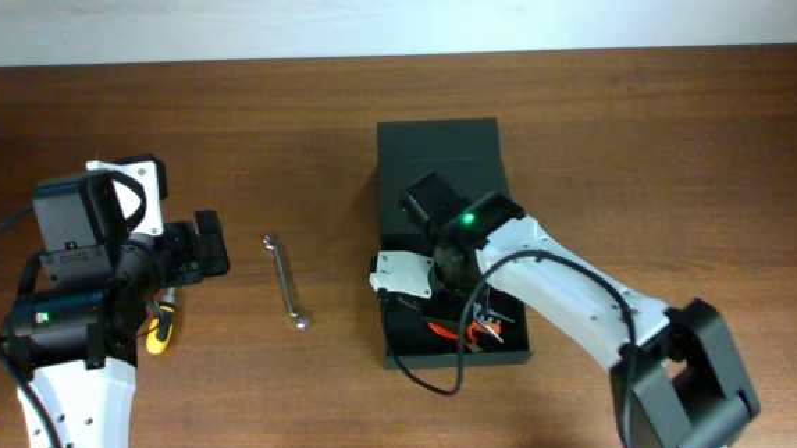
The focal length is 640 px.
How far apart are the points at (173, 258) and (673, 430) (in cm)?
46.8
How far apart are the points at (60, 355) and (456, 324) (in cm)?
43.9
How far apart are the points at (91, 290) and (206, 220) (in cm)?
19.5
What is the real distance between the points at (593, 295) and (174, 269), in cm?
39.5
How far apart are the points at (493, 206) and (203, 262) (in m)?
0.296
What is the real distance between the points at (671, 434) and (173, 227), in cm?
47.0
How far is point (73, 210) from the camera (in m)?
0.482
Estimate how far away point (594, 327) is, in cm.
49.2
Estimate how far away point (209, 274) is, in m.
0.649
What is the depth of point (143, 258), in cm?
56.7
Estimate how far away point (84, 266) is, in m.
0.495
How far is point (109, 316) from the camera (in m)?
0.455
